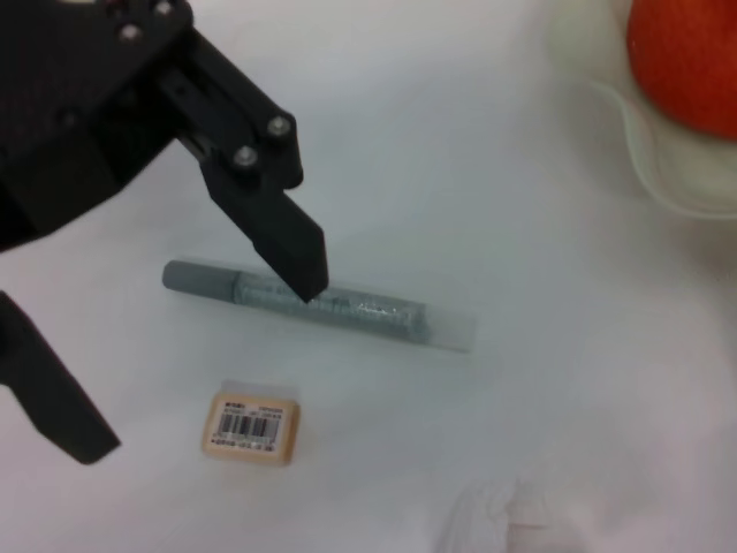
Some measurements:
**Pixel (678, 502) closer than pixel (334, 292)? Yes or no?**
Yes.

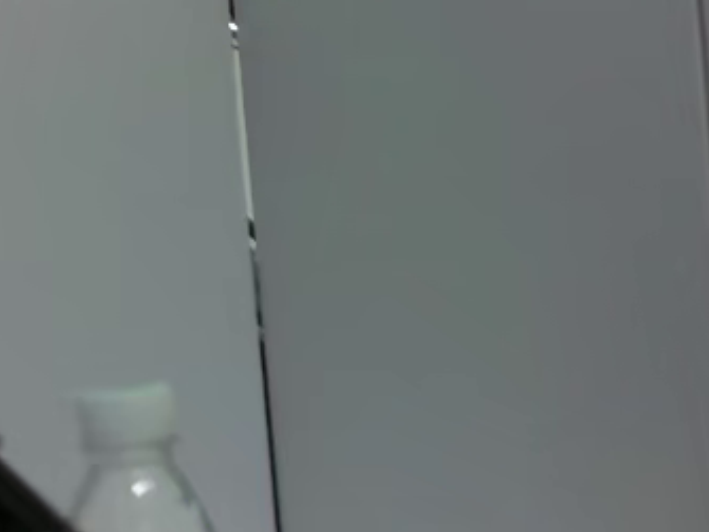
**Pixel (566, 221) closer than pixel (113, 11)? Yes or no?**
Yes.

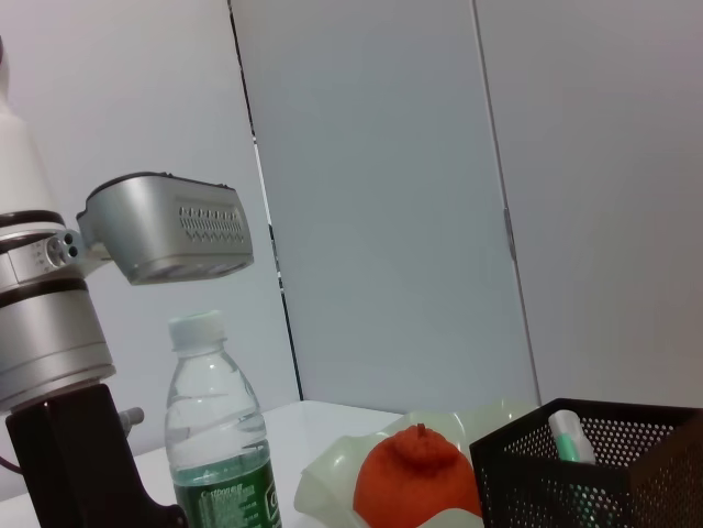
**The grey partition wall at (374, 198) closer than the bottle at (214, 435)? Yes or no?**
No.

